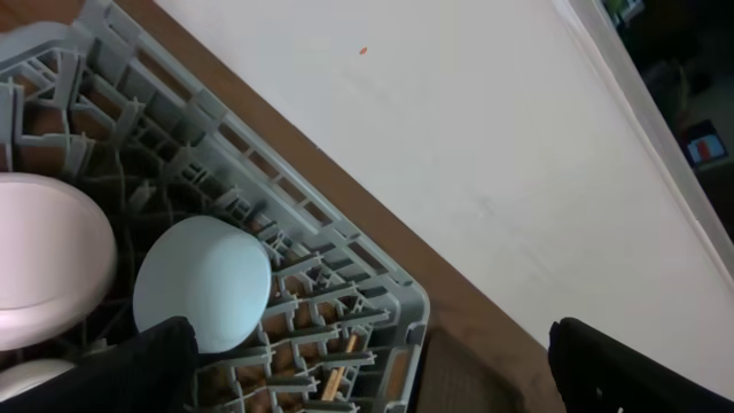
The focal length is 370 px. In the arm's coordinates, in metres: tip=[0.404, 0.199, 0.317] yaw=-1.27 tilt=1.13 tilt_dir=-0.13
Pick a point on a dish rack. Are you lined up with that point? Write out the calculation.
Dish rack: at (116, 125)
Going straight down, the gripper lands at: (107, 386)
Error right in the image ≈ -0.065 m, ignoring height (the point only appears right of the landing spot because of the viewpoint)
Error up in the image ≈ 0.212 m
Image right, in the arm's axes = (cos(yaw), sin(yaw)) = (cos(-1.27), sin(-1.27)) = (0.296, -0.955)
Image up, in the arm's axes = (-sin(yaw), cos(yaw)) = (0.955, 0.296)
Move = error right × image right + error up × image up = -0.065 × (0.296, -0.955) + 0.212 × (0.955, 0.296) = (0.183, 0.125) m
New position = tip + move = (0.404, 0.199) + (0.183, 0.125) = (0.587, 0.324) m
Length of the move = √(0.183² + 0.125²) = 0.222 m
Lined up (within 0.02 m)? 0.222 ≥ 0.02, so no
